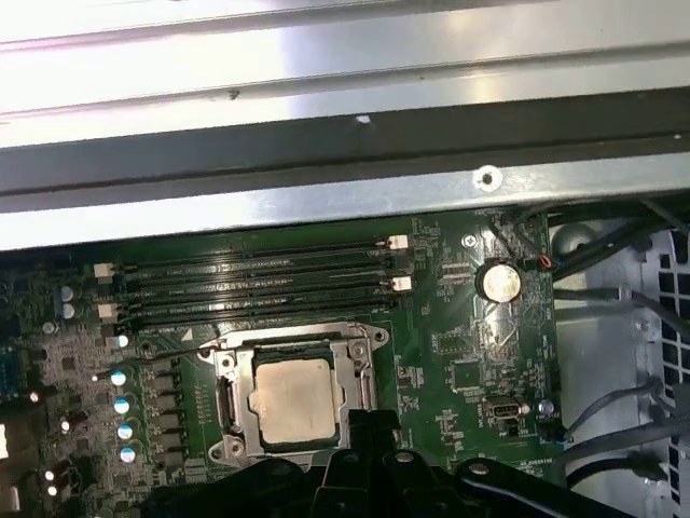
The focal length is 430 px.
Of the two, the spot at pixel <666, 205> and the spot at pixel <432, 481>, the one nearest the camera is the spot at pixel <432, 481>.
The round coin battery at <501, 283> sits 22.8 cm from the camera.
The estimated depth of the cpu at <293, 403> from the camera is 22.7 cm.
When the spot at pixel <522, 460> and the spot at pixel <675, 159> are compared by camera distance, the farther is the spot at pixel <522, 460>.
The nearer to the camera, of the spot at pixel <242, 370> and the spot at pixel <561, 489>, is the spot at pixel <561, 489>.
Judging by eye, the spot at pixel <402, 59> is 24.4 cm from the camera.
